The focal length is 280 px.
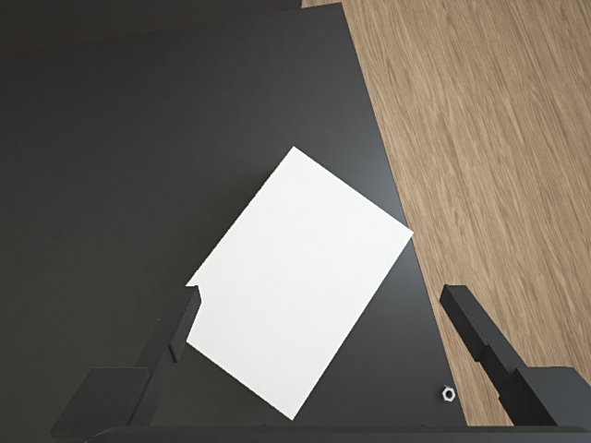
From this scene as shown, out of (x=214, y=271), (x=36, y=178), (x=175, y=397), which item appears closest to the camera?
(x=214, y=271)

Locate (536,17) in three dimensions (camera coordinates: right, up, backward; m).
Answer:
(1.143, 0.968, -1.354)

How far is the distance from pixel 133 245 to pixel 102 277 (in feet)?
0.149

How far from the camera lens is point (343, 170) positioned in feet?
1.130

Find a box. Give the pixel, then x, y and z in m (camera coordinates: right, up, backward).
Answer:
(292, 281), at (-0.003, -0.054, -0.258)

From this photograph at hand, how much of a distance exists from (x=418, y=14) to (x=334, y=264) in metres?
1.536

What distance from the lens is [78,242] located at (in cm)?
31.1

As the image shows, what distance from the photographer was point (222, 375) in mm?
303

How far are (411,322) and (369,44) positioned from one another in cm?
132.1

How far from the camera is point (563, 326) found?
1.153m

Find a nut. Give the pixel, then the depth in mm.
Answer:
[450,395], 313 mm

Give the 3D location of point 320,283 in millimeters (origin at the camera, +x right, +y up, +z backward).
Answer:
(23, -57, -260)

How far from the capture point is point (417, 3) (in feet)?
4.322

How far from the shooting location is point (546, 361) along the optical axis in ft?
3.701

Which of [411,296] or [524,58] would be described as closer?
[411,296]

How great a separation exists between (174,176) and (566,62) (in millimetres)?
1862

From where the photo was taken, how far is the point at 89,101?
1.094ft

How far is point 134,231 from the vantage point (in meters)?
0.317

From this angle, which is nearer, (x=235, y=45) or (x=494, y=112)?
(x=235, y=45)
